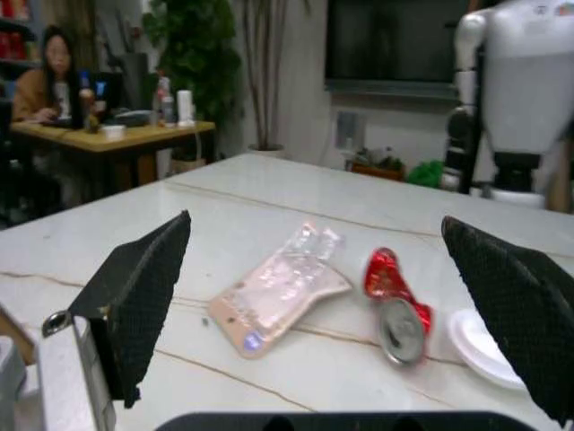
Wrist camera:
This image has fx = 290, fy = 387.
(1) Can you tell how much farther the camera is from the spot at <409, 81> than from the spot at <256, 377>? Answer in a sentence.
Solution: With the spot at <256, 377> set to zero depth, the spot at <409, 81> sits at 1842 mm.
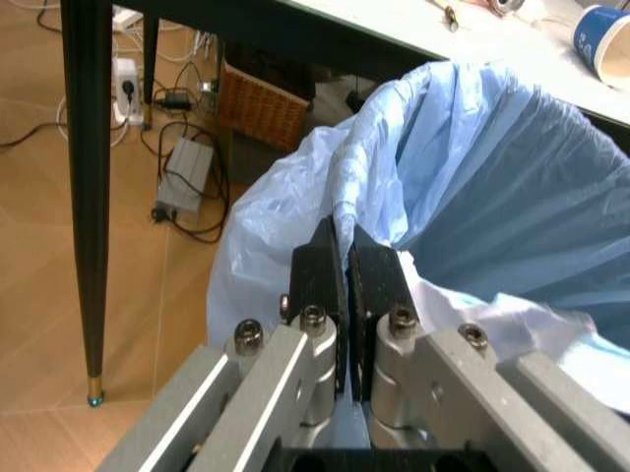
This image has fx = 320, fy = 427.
(2) Can you tell how much farther the camera is from the spot at <469, 228> than from the spot at <405, 177>? Answer in a sentence.
Solution: With the spot at <405, 177> set to zero depth, the spot at <469, 228> sits at 37 mm.
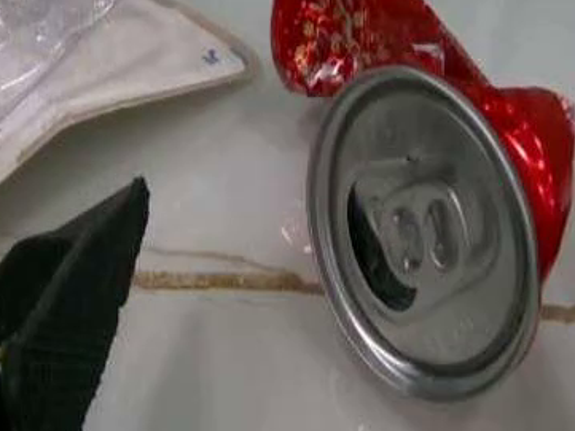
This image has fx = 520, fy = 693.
(3) Can you tell how much farther the camera is from the spot at <464, 24> than from the spot at <113, 107>? Answer in a sentence.
Solution: With the spot at <113, 107> set to zero depth, the spot at <464, 24> sits at 66 mm.
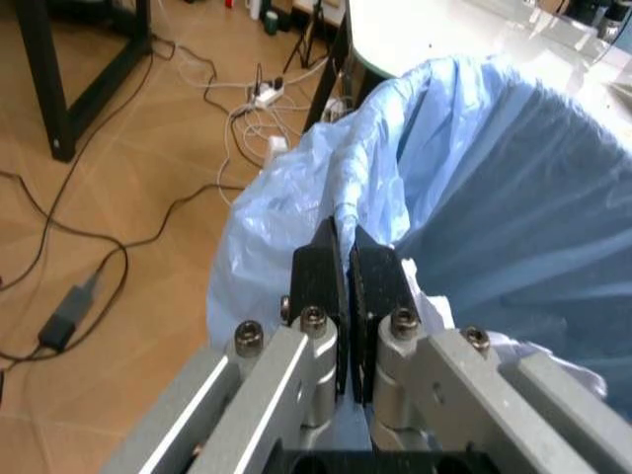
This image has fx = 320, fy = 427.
(4) Can you tell how much farther the camera is from the spot at <165, 275> than from the spot at <462, 257>? Answer in a sentence.
Solution: With the spot at <462, 257> set to zero depth, the spot at <165, 275> sits at 755 mm.
